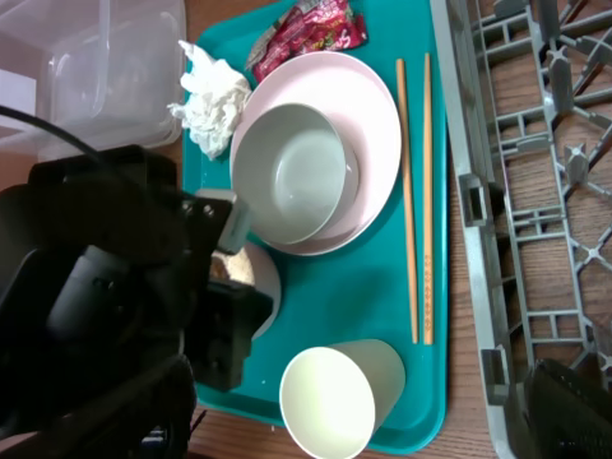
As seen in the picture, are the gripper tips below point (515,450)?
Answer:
no
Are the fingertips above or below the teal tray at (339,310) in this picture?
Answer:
below
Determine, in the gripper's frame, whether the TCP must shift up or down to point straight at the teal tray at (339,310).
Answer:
down
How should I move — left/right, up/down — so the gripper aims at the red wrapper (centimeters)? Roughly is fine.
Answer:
4 centimeters to the left, then 8 centimeters up
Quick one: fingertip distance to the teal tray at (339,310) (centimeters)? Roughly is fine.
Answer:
28 centimeters
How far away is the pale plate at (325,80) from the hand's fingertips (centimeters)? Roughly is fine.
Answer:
33 centimeters
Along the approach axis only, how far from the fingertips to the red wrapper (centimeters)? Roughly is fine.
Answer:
34 centimeters
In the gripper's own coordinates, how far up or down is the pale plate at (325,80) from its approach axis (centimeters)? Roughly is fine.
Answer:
4 centimeters up
